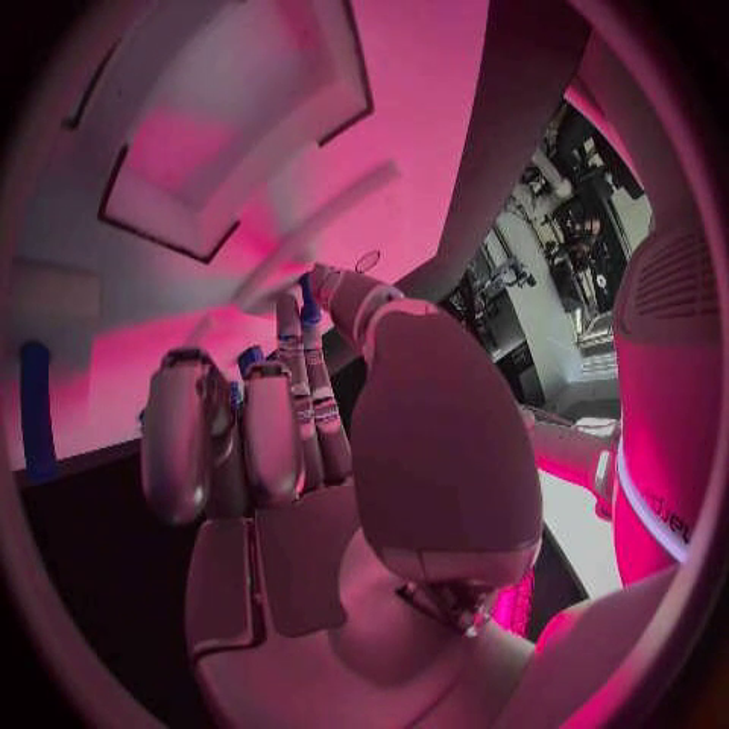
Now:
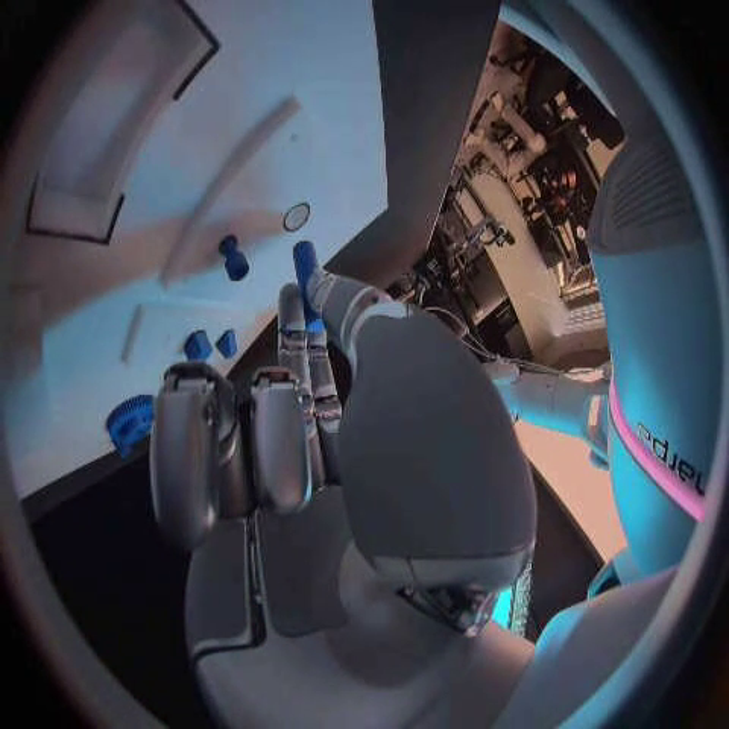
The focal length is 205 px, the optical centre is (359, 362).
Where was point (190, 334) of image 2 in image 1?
[244, 350]
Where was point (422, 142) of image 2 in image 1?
[478, 203]
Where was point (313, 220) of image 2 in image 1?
[379, 265]
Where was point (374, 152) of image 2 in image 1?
[440, 211]
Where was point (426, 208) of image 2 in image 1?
[464, 255]
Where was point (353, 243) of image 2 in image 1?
[400, 283]
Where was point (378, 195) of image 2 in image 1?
[432, 243]
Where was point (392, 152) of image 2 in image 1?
[453, 211]
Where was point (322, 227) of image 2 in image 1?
[384, 270]
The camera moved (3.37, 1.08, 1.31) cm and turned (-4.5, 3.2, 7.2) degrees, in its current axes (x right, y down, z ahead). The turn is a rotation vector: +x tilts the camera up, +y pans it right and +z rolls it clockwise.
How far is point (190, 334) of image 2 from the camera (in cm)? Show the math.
Match in image 1: (244, 350)
Lens distortion: too large to triangulate
Depth by eye: about 13.1 cm
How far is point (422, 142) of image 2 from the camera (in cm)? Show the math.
Match in image 1: (478, 203)
Lens distortion: too large to triangulate
Depth by eye: about 14.3 cm
